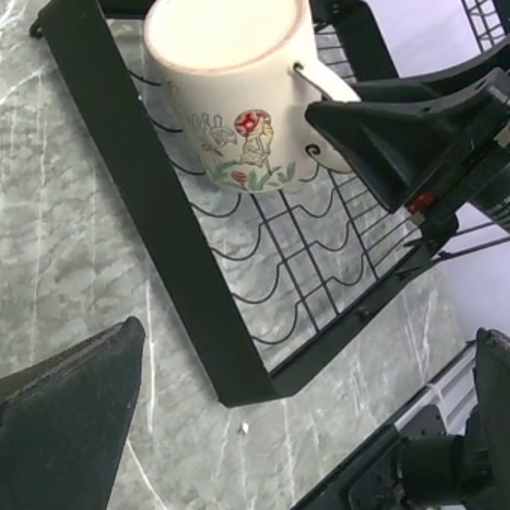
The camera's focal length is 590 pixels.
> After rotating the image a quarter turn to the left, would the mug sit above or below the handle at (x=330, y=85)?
below
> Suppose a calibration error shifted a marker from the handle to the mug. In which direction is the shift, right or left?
left
